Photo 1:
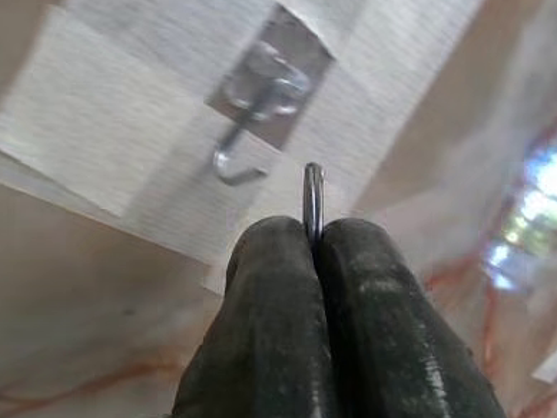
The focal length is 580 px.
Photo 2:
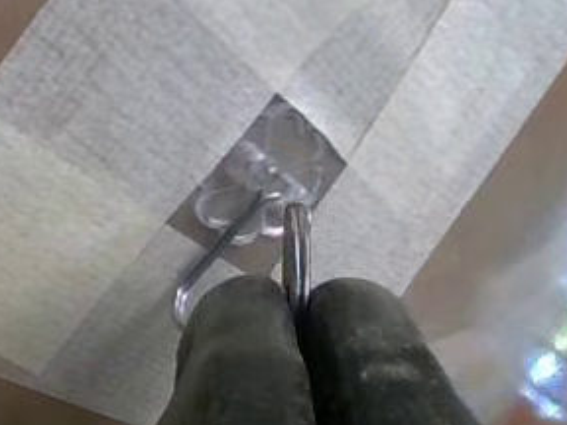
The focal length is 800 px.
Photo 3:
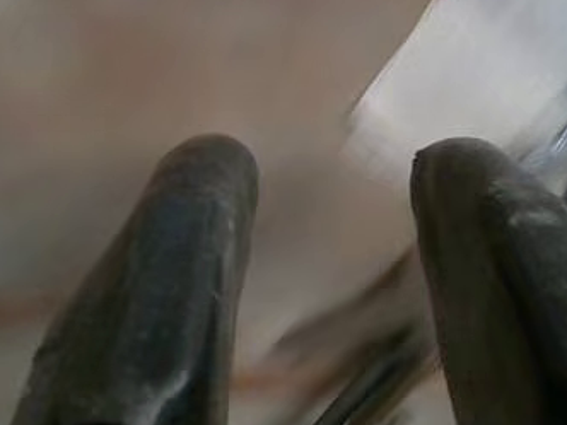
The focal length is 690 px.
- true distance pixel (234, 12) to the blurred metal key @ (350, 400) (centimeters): 8.9
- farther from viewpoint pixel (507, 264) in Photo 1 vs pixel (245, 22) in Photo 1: pixel (507, 264) in Photo 1
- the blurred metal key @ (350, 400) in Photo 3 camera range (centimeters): 15.6
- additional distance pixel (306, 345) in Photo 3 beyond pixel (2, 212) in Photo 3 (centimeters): 3.4
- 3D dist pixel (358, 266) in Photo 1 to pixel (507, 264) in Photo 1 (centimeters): 16.8
